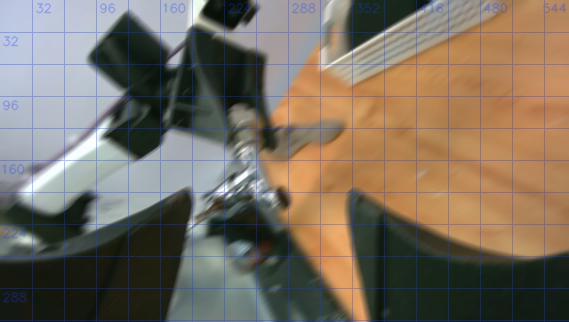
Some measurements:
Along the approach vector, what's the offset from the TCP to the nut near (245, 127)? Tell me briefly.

Still 9.2 cm.

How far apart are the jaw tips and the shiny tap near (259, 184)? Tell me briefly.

7.1 cm.

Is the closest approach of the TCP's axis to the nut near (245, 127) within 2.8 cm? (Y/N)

N

